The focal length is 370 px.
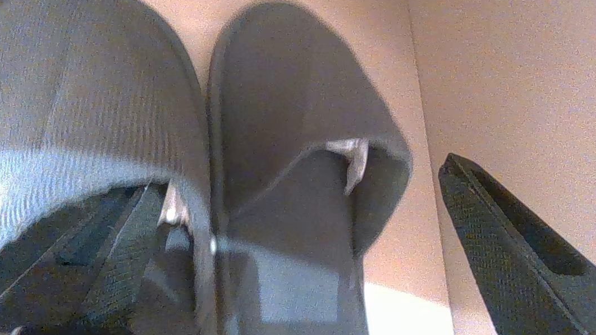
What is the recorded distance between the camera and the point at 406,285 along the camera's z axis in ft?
0.861

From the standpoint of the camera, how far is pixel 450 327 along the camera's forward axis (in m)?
0.268

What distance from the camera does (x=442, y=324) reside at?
0.264m

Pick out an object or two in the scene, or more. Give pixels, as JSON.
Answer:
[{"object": "slippers", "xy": [168, 138]}]

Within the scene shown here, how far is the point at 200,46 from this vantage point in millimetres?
256

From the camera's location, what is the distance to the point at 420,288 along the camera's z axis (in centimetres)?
26.8

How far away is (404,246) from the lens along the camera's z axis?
0.277 metres

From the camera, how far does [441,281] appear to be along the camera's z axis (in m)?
0.283

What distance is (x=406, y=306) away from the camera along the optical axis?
0.833 feet
